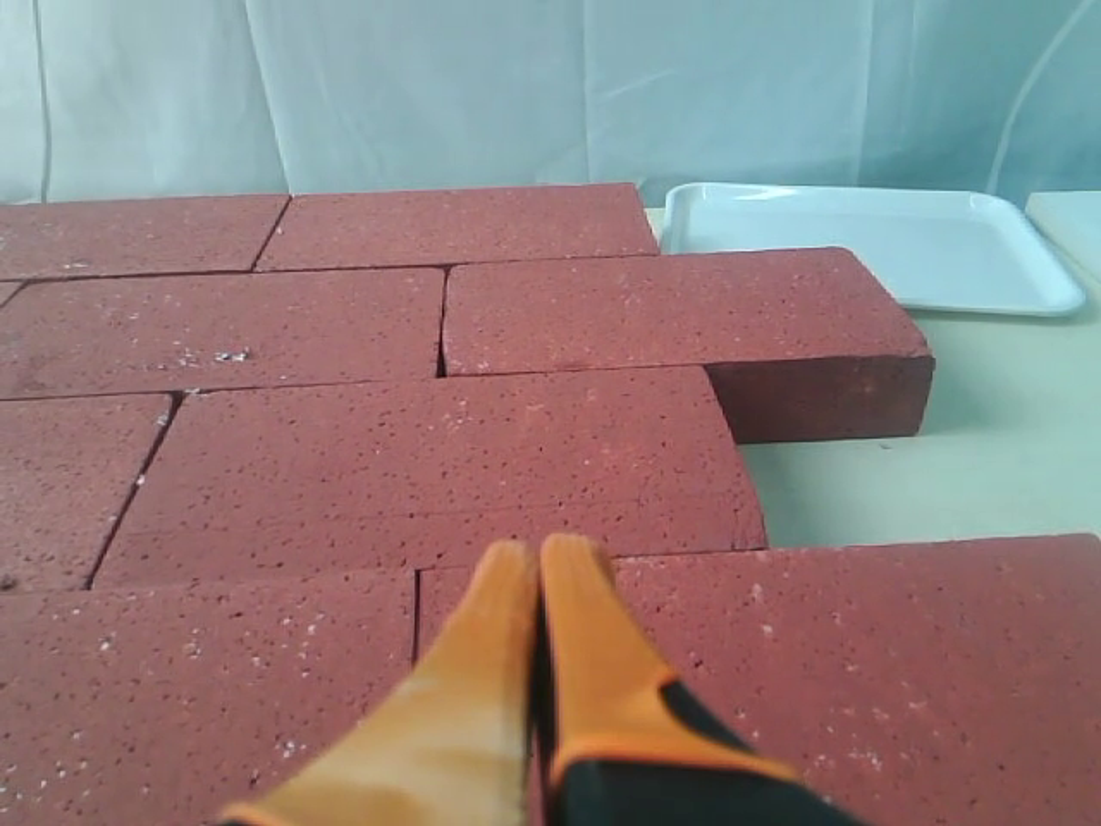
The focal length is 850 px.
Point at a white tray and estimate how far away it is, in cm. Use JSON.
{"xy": [947, 250], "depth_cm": 61.2}
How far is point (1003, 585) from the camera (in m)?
0.287
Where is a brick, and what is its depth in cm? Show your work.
Position in the image: (812, 353)
Edge pixels: (446, 359), (924, 339)
Size in pixels = sqrt((924 - 446)^2 + (359 - 339)^2) = 478 px
Real size ≈ 23.4 cm
Depth = focal length * real size / size in pixels = 850 * 23.4 / 478 = 41.6 cm
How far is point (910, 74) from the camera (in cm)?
65.3
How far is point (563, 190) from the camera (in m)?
0.587
